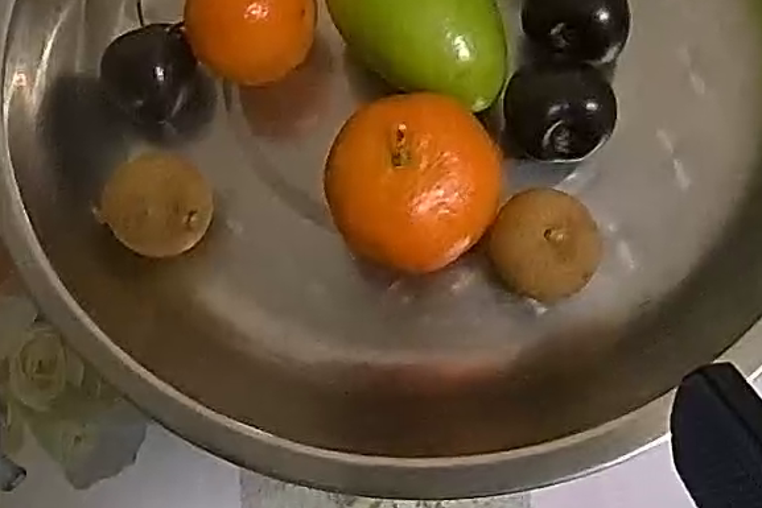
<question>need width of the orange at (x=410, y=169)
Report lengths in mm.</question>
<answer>39 mm</answer>
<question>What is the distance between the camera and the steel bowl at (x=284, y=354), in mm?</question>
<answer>191 mm</answer>
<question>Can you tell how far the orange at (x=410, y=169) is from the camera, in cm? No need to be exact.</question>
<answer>17 cm</answer>
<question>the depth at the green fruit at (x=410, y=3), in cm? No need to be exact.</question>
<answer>19 cm</answer>
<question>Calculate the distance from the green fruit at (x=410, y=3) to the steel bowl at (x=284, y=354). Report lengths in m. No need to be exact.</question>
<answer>0.09 m</answer>
